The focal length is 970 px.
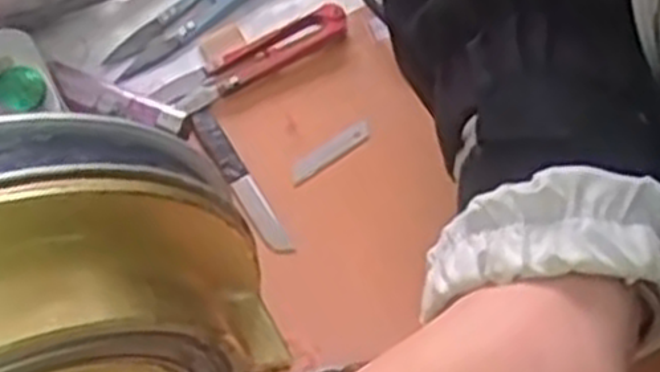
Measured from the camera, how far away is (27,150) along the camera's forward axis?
0.595 ft

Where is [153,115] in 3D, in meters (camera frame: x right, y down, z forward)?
(-0.075, -0.030, 0.415)

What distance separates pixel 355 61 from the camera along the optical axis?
1.448 feet

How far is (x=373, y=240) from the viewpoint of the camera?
1.271ft

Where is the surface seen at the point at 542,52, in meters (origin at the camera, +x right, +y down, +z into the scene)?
(0.063, -0.039, 0.285)

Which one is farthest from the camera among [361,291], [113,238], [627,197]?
[361,291]

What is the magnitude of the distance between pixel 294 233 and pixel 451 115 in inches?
4.40

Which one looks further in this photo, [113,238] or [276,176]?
[276,176]

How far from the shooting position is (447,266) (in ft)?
0.87

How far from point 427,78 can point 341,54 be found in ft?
0.42

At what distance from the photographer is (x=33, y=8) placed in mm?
449

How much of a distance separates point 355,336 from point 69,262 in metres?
0.19

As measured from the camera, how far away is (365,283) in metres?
0.38

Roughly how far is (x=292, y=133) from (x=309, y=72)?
0.109ft

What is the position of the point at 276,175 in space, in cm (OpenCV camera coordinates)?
(-2.2, -0.4, 40.8)

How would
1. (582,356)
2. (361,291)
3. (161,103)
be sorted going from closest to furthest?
1. (582,356)
2. (361,291)
3. (161,103)

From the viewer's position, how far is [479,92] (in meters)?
0.29

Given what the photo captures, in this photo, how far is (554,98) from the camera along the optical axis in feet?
0.90

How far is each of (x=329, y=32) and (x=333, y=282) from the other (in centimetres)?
12.4

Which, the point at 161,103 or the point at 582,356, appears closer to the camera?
the point at 582,356

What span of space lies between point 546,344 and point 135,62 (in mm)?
279

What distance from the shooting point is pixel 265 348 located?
0.23 m

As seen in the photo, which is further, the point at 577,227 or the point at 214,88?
the point at 214,88
